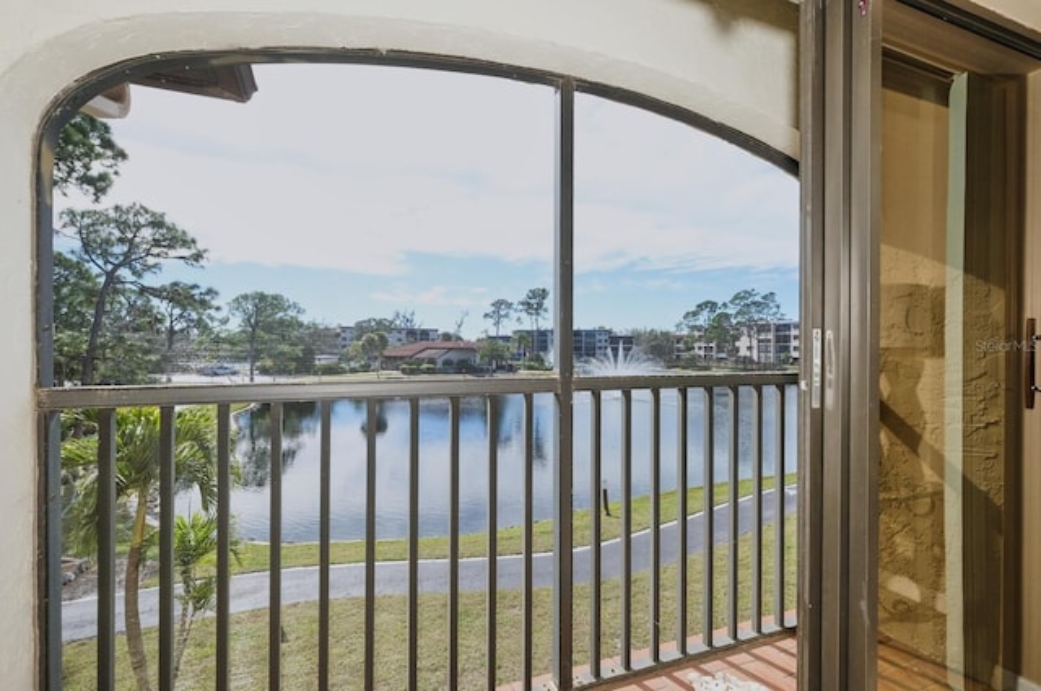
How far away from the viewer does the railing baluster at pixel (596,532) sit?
79.8 inches
